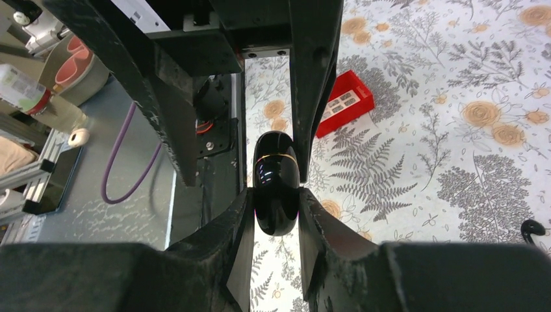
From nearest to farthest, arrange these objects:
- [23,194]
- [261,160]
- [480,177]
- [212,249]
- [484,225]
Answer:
1. [212,249]
2. [261,160]
3. [484,225]
4. [480,177]
5. [23,194]

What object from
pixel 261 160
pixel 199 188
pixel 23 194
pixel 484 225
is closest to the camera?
pixel 261 160

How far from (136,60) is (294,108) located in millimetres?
82

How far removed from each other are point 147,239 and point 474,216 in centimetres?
46.4

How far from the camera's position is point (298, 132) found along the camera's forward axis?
153 mm

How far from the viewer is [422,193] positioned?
33.9 centimetres

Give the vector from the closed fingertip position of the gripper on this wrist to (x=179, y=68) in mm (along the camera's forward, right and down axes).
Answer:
(31, -63, -77)

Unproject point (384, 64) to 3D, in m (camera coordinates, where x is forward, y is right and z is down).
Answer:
(0.453, 0.172, -0.153)

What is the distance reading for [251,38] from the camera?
6.67 inches

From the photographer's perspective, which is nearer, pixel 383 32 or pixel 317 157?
pixel 317 157

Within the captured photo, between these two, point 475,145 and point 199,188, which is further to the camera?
point 199,188

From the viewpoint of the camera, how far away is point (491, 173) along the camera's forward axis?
32.0cm

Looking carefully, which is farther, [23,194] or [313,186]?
[23,194]

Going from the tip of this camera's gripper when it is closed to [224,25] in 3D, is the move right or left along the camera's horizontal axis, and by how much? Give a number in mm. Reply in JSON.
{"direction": "left", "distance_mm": 26}

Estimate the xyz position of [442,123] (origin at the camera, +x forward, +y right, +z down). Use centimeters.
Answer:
(37.0, 21.8, -4.7)

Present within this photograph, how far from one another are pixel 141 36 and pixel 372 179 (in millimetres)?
312

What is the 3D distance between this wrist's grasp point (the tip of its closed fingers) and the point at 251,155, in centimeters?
32.1

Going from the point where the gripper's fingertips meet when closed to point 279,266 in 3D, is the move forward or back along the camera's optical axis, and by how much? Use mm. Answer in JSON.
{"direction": "forward", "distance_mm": 213}

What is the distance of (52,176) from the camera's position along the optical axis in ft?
2.167

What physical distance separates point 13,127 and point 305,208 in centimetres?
165.8

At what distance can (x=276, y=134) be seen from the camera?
0.480ft

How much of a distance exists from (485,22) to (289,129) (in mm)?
337

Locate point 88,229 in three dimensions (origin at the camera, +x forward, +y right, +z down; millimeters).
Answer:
(526, -360, 133)

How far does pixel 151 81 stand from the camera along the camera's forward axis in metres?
0.148

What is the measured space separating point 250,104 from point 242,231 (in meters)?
0.450

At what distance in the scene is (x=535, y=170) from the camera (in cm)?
30.6

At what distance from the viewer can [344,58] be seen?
1.617 ft
